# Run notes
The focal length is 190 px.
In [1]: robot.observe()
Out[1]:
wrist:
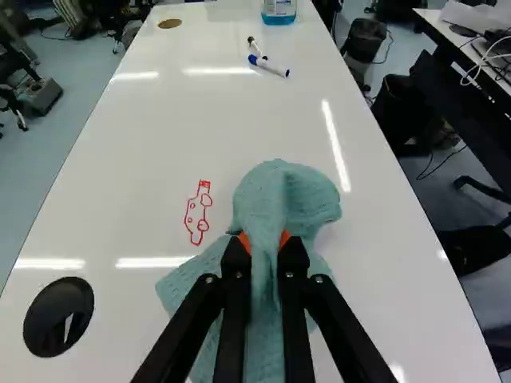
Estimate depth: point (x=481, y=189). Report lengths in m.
1.119 metres
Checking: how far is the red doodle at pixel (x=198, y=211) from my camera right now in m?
0.288 metres
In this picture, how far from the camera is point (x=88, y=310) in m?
0.212 metres
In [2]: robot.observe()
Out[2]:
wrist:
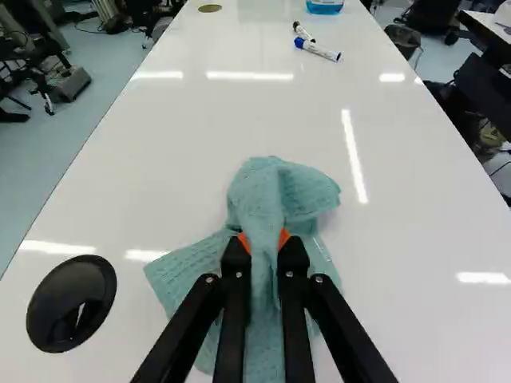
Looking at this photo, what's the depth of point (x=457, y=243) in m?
0.211 metres
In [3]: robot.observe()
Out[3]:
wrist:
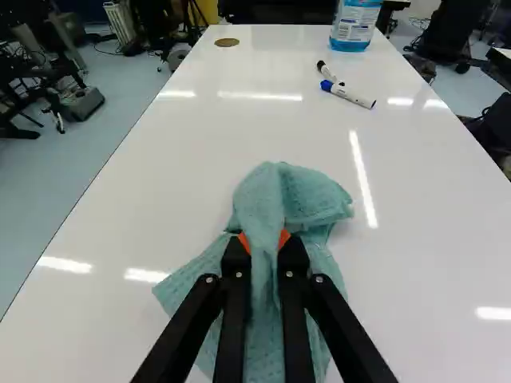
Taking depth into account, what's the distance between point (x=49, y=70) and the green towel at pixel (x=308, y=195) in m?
2.317 metres
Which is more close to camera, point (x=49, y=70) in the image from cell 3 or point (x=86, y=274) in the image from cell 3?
Point (x=86, y=274) in the image from cell 3
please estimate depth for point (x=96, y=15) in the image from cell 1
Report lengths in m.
2.431 metres
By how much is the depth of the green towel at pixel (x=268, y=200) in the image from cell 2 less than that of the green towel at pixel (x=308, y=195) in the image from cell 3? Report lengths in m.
0.041 metres
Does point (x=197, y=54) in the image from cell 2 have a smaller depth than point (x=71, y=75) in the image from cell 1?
Yes
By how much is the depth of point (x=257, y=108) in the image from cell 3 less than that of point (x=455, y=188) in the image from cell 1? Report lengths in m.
0.845 metres
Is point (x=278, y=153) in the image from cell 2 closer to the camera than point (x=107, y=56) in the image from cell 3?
Yes
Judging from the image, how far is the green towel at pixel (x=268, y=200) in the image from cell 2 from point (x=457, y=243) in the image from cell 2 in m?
0.228 metres
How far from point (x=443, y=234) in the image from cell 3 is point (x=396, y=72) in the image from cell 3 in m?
0.443 metres
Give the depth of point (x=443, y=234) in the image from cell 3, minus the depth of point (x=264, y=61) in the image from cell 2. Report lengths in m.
-0.197 metres
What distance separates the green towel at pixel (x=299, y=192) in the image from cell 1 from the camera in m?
0.194 metres
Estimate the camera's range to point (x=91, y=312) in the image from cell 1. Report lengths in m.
0.212 metres
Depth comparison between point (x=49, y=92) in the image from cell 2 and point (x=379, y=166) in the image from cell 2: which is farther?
Point (x=49, y=92) in the image from cell 2
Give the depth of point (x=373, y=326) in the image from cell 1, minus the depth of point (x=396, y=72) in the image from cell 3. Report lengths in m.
-0.243 metres
